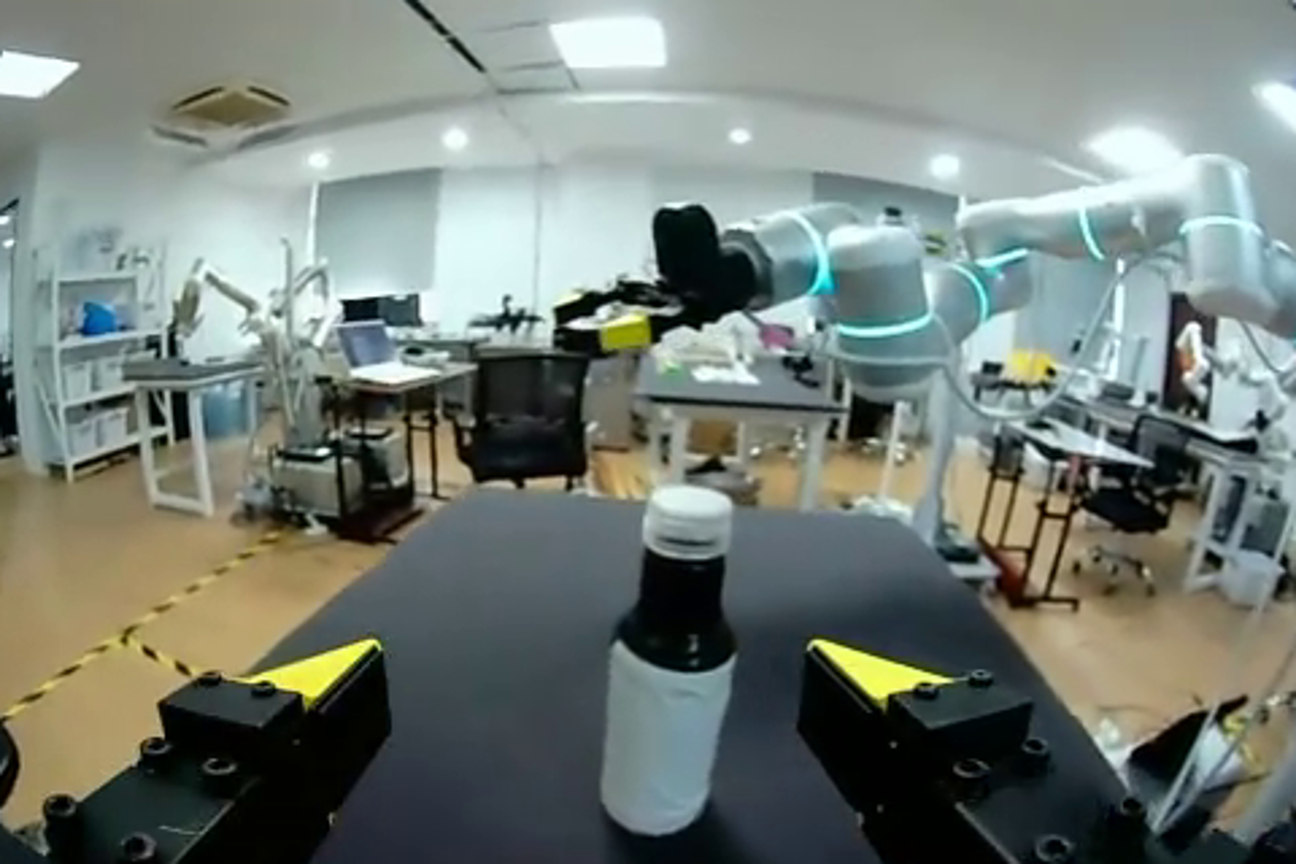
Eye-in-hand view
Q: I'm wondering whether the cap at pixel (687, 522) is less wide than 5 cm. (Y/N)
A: Y
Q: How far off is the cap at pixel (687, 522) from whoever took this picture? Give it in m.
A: 0.242
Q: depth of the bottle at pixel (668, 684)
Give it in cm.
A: 24.4
